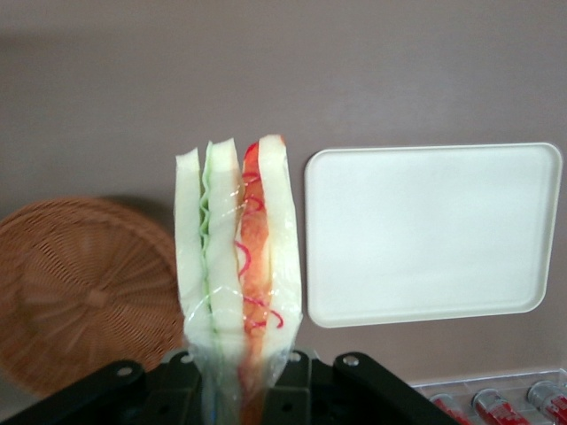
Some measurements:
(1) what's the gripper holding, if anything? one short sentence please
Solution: it's holding a sandwich in a clear plastic wrapper.
(2) Tell me the distance from the viewpoint to the cream-beige tray at [433, 232].
Solution: Around 514 millimetres
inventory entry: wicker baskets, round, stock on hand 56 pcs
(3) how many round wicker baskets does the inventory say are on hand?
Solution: 56 pcs
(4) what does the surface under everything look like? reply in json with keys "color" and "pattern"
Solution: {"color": "grayish brown", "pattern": "plain"}
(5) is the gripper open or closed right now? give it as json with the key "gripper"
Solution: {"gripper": "closed around an object"}
